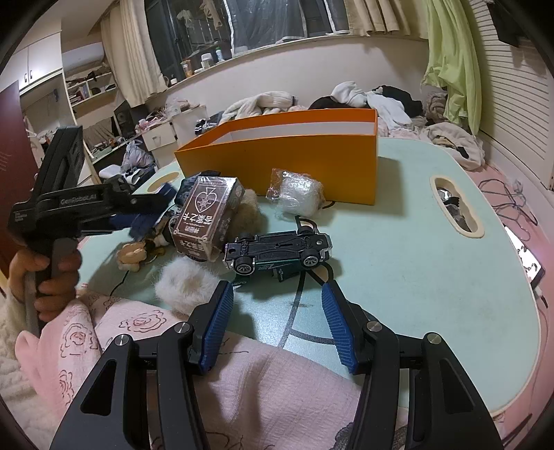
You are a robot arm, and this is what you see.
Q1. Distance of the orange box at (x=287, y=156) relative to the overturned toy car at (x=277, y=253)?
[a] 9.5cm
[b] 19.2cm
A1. a

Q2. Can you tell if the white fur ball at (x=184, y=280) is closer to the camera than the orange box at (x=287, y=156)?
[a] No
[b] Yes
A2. b

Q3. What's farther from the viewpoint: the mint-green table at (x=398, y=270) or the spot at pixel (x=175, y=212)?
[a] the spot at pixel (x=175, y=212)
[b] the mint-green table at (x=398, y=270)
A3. a

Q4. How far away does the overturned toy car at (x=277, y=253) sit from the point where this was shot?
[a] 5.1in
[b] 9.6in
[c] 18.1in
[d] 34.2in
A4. a

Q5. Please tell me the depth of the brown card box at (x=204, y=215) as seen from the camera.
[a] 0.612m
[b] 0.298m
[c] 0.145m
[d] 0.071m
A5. c

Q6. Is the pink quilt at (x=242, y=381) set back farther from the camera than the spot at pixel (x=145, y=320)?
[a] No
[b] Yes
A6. a

